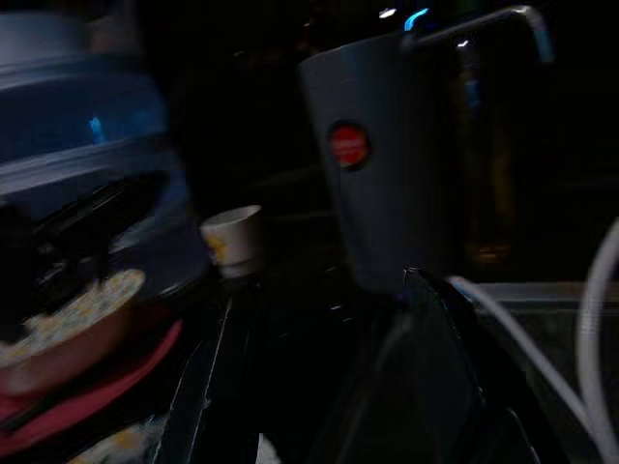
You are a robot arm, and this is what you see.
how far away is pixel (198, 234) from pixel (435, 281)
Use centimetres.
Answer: About 50.9 cm apart.
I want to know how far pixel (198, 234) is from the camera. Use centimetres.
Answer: Maybe 56.7 cm.
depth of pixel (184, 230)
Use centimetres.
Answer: Depth: 54.5 cm.
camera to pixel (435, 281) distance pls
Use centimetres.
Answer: The depth is 9.6 cm.
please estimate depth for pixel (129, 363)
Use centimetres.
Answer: Depth: 37.0 cm.
